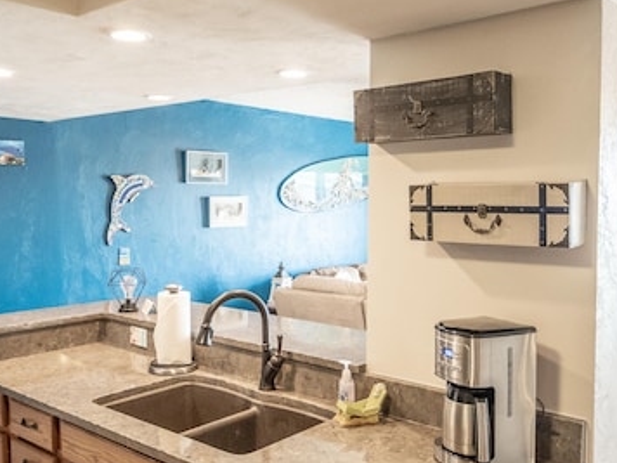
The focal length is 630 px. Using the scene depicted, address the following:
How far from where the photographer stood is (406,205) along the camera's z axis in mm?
1972

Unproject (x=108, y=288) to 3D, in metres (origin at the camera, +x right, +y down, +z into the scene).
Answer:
(-1.50, 0.43, 4.86)

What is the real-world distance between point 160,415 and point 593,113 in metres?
1.88

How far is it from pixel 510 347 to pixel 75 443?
59.1 inches

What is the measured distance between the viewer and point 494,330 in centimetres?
156

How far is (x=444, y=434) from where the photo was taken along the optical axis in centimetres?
163

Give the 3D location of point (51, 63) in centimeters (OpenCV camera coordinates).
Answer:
(-98, -64, 250)

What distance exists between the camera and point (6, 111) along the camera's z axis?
4.03 m

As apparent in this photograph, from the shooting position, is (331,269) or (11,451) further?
(331,269)

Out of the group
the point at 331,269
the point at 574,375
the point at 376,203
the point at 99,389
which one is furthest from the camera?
the point at 331,269

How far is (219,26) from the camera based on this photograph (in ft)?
6.25

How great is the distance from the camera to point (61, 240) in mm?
4586

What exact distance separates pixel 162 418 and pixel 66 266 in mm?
2467

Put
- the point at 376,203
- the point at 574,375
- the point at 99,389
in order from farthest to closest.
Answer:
1. the point at 99,389
2. the point at 376,203
3. the point at 574,375

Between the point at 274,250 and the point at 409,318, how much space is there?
13.9 ft

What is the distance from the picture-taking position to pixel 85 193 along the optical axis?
4.71 m

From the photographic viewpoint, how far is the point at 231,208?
5711mm

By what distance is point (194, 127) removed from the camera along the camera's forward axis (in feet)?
17.8

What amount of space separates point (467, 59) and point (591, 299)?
75 cm

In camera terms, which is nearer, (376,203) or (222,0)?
(222,0)

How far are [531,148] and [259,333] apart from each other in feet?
4.75

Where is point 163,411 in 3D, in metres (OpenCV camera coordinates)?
(-0.56, 0.70, 2.49)

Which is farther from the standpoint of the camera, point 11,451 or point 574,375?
point 11,451
